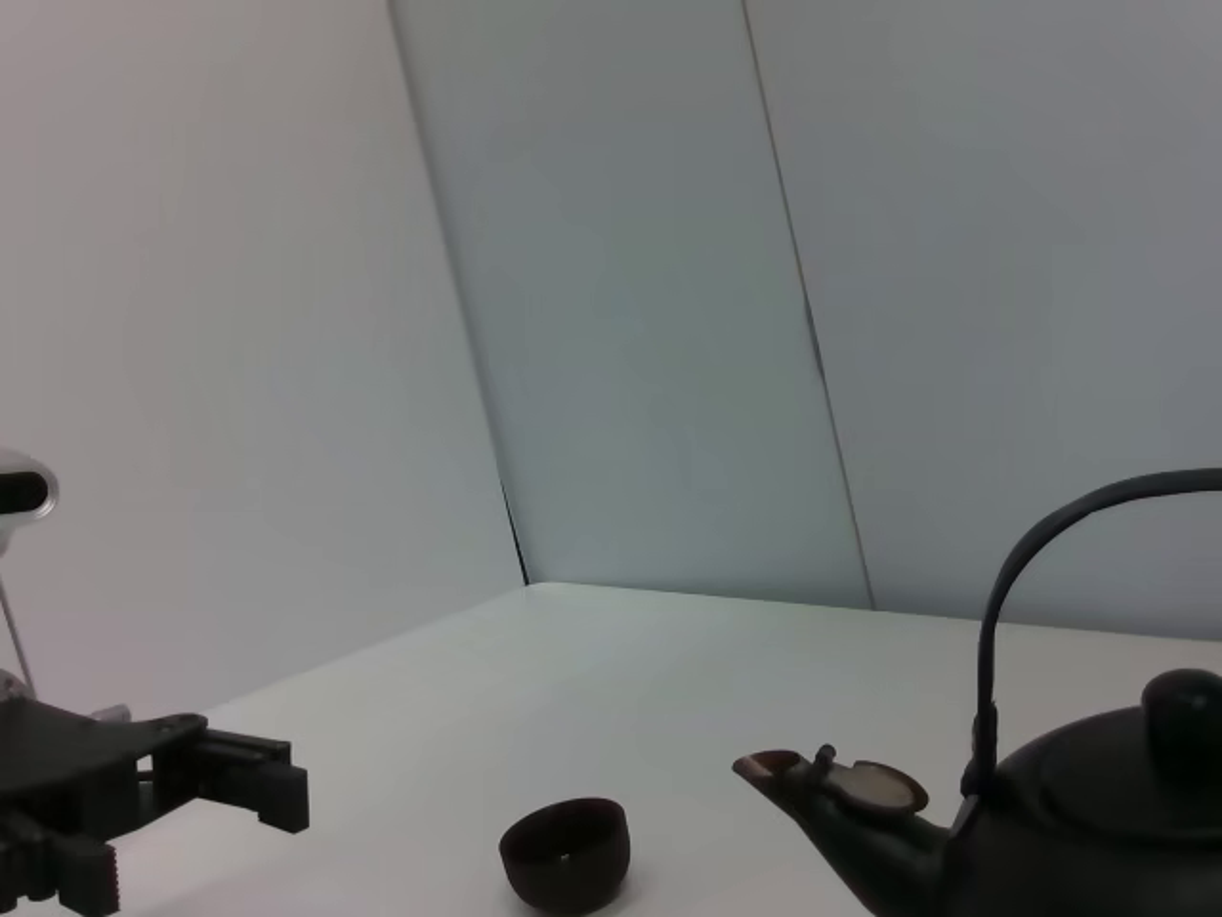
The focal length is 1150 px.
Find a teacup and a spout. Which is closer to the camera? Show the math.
Teacup: pixel (566, 851), depth ≈ 46.9 cm
Spout: pixel (821, 780), depth ≈ 30.5 cm
Depths: 30.5 < 46.9
Closer to the camera: spout
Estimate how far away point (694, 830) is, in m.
0.499
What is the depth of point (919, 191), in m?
0.650
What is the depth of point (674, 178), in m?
0.788
